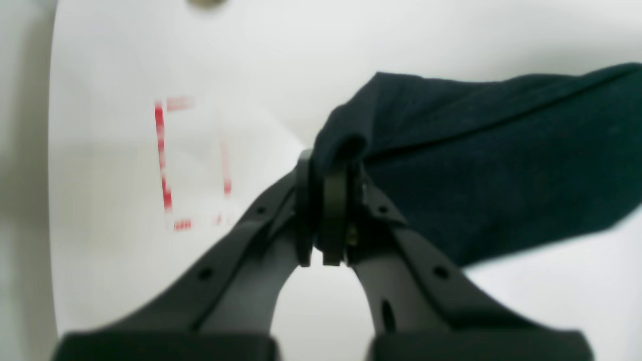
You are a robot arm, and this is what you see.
**Question:** the depth at the red dashed rectangle @ <193, 163> in millimetres?
**Answer:** About 357 mm

**Question:** Would point <150, 93> be farther from the viewpoint than point <340, 305>? Yes or no?
**Answer:** Yes

**Question:** What's the camera's distance to point <232, 113> in millimetres?
**Answer:** About 367 mm

**Question:** What depth does the camera see point <227, 51> at in millimetres?
**Answer:** About 382 mm

**Question:** Let me know the depth of point <210, 145>. (Unit: millimetres)
**Answer:** About 361 mm

**Question:** How far off is point <317, 291> from the red dashed rectangle @ <193, 163> in millimetres?
**Answer:** About 227 mm

